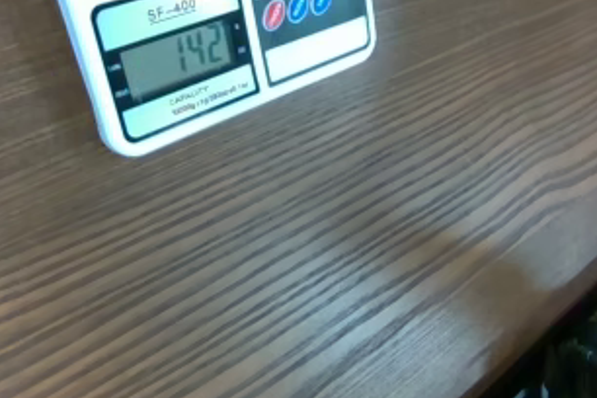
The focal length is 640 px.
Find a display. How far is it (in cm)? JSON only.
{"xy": [180, 57], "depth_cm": 25.9}
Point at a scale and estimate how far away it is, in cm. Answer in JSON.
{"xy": [215, 16], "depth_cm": 26.5}
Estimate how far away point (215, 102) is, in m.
0.273
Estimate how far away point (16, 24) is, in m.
0.238
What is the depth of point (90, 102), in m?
0.257
